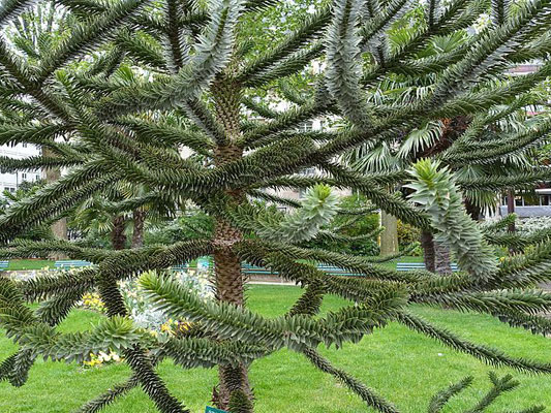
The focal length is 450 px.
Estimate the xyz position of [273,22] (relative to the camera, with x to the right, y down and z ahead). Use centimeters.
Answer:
(-6, -512, 1242)

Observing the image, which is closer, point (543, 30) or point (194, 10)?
point (543, 30)

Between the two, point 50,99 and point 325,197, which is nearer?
point 325,197

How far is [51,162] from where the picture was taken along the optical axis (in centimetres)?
230

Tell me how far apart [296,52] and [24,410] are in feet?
19.0

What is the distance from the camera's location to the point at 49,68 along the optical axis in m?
1.32

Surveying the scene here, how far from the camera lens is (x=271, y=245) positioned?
1771 millimetres

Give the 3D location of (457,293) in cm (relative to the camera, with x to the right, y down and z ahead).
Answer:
(49, 23, 119)

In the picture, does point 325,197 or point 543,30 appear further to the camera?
point 543,30

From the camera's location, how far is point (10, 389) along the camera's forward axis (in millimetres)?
6233

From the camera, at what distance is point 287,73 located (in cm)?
216

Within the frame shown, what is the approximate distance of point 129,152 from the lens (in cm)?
168

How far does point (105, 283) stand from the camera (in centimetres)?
160

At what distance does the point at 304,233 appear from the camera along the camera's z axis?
1.10m

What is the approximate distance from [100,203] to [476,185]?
2.34 m

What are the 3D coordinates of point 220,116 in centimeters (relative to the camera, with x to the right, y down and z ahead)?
(-25, -42, 206)

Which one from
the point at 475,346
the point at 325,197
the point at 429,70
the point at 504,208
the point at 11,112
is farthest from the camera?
the point at 504,208

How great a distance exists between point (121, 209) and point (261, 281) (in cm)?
1749

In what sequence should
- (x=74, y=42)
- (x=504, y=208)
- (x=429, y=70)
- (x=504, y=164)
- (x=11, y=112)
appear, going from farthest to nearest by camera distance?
1. (x=504, y=208)
2. (x=504, y=164)
3. (x=11, y=112)
4. (x=429, y=70)
5. (x=74, y=42)

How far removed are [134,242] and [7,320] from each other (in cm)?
1215

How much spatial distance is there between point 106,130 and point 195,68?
462 mm

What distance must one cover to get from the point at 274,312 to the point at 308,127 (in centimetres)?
915

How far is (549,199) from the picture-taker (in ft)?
202
